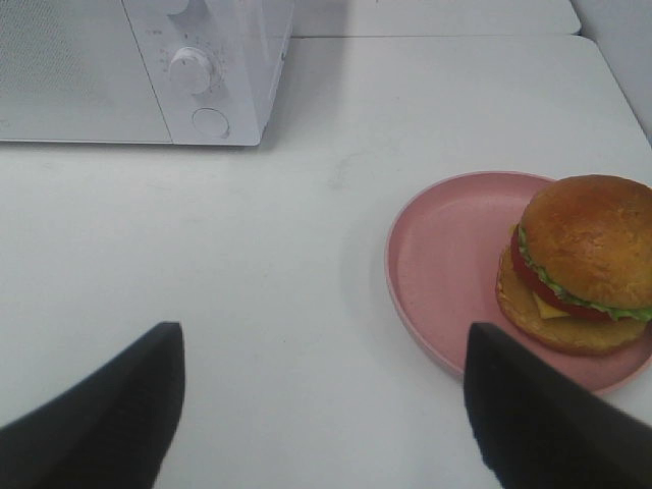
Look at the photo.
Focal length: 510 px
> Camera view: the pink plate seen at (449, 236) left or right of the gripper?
right
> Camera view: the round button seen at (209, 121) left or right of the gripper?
left
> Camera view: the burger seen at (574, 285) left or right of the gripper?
right
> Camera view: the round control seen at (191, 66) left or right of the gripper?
left
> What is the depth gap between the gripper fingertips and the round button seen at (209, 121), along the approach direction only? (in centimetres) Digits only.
41.2
